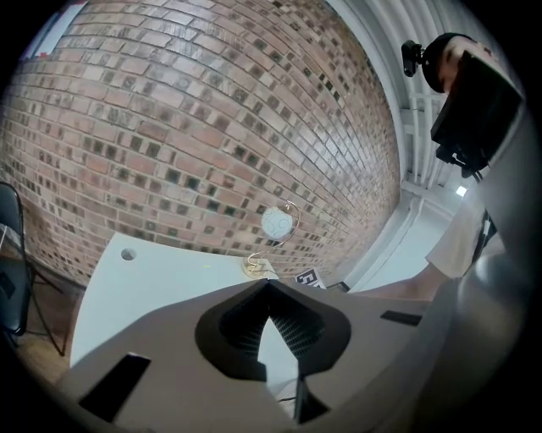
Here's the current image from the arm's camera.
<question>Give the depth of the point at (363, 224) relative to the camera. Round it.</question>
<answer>143 cm</answer>
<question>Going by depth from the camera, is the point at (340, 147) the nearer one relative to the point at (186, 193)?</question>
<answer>no</answer>
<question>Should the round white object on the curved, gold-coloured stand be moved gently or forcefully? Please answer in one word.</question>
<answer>Gently.</answer>
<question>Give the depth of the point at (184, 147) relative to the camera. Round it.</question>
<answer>37 cm</answer>
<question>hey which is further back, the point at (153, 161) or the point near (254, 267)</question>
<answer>the point near (254, 267)</answer>
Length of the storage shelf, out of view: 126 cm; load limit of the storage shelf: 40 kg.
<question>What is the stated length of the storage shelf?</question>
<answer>The stated length of the storage shelf is 126 cm.</answer>
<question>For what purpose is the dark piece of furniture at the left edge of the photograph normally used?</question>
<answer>It is a chair, which is normally used for sitting.</answer>
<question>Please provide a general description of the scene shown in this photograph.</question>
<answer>The photograph shows an indoor space with a large brick wall, seen through a wide-angle lens from just behind a dark gripper. A white table stands in front of the wall with a few small items on it, including a round white object held by a curved, gold-coloured stand. A dark chair is on the left, and a person wearing a dark device over the face is partly visible on the right.</answer>
